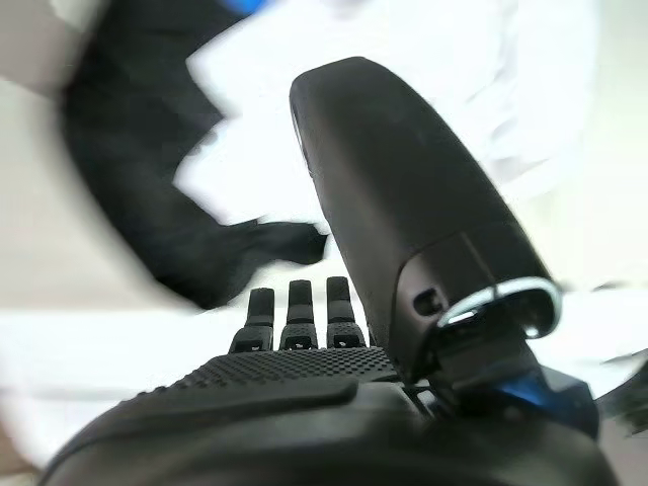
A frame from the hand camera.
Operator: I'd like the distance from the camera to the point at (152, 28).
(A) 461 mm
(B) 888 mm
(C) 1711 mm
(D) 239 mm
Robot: (D) 239 mm
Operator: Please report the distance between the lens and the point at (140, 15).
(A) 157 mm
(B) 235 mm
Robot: (B) 235 mm
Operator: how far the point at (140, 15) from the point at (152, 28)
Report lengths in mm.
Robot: 11 mm
